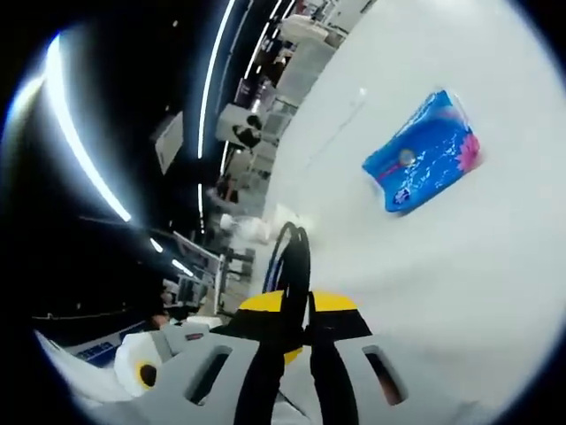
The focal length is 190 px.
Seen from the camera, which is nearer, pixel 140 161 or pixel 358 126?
pixel 358 126

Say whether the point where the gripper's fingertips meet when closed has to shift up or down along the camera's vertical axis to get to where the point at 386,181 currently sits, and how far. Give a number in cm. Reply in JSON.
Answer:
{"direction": "up", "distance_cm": 8.3}

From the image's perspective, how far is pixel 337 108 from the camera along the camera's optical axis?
1.448 feet

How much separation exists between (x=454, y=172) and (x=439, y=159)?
0.021 meters

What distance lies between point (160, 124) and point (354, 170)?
3591mm

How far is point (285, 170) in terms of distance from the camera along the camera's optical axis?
791 millimetres

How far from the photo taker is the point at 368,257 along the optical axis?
0.210 m

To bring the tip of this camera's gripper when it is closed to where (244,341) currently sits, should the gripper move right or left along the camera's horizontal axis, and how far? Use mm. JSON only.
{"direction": "left", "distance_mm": 30}

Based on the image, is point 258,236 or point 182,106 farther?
point 182,106

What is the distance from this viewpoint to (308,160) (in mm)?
542

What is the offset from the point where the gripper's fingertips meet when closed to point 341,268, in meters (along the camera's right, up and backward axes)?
(0.056, -0.033, -0.123)

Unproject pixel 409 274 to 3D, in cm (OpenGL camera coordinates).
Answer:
(11.0, -6.5, -14.7)

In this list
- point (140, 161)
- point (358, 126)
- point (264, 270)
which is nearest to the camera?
point (358, 126)

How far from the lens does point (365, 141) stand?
0.286m

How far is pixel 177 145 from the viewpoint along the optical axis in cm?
316.3

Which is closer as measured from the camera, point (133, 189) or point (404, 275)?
point (404, 275)

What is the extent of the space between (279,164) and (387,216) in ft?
2.687

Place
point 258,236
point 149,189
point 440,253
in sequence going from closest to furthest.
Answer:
1. point 440,253
2. point 258,236
3. point 149,189

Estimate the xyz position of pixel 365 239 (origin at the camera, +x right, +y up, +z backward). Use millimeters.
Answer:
(91, -42, -225)

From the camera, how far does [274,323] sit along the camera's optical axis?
7.0cm

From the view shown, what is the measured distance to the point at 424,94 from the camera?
0.169m

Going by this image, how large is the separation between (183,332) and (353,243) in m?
0.232

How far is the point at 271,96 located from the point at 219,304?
365.3 cm

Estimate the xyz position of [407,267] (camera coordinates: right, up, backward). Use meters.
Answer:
(0.110, -0.060, -0.152)

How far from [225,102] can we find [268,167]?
2.595 m

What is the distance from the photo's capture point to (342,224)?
284mm

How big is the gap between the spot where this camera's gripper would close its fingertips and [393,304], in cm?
10.0
